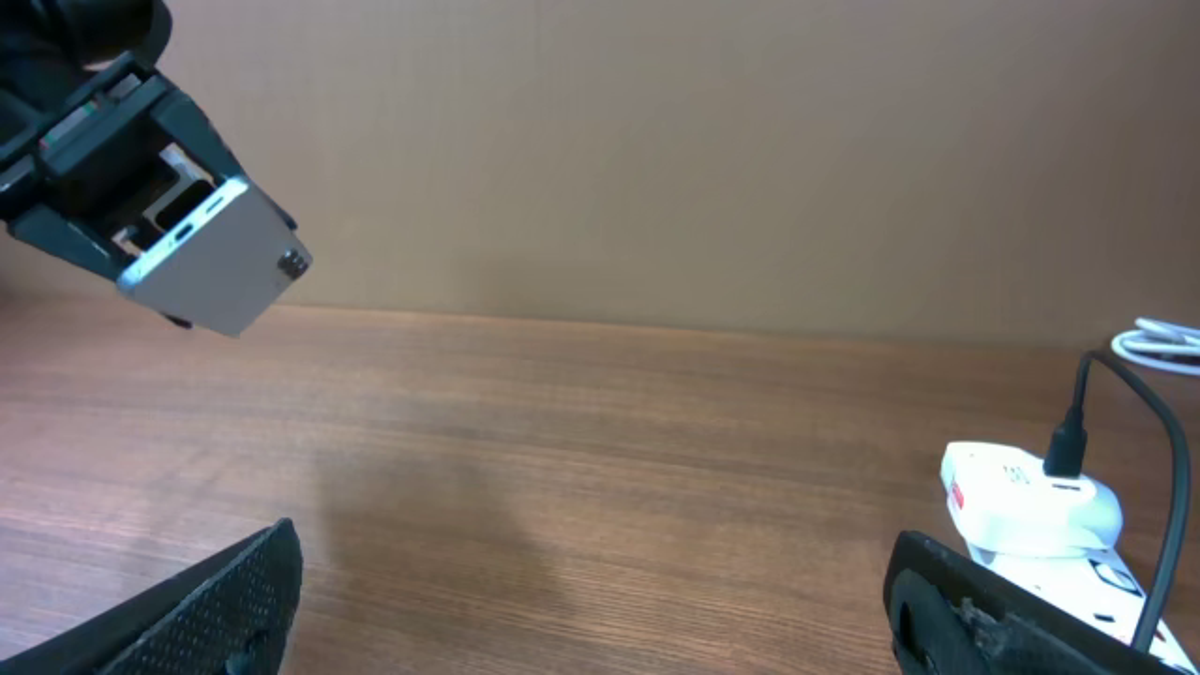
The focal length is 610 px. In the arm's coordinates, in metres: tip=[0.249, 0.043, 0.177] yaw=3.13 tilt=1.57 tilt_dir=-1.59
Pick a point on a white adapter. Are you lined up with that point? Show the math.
White adapter: at (1026, 514)
Spot straight below the gripper: below the picture
Offset right in the picture ≈ 0.204 m
Offset up in the picture ≈ 0.159 m
Picture right, in the arm's axes = (cos(yaw), sin(yaw)) = (cos(3.13), sin(3.13)) = (-1.000, 0.012)
Picture up, in the arm's axes = (-sin(yaw), cos(yaw)) = (-0.012, -1.000)
Move = offset right · picture right + offset up · picture up = 0.204 · (-1.000, 0.012) + 0.159 · (-0.012, -1.000) = (-0.206, -0.157) m
Goal = tip + move = (0.249, 0.043) + (-0.206, -0.157) = (0.043, -0.114) m
Distance to move = √((-0.206)² + (-0.157)²) = 0.259 m
Lined up (within 0.02 m)? 0.259 ≥ 0.02, so no
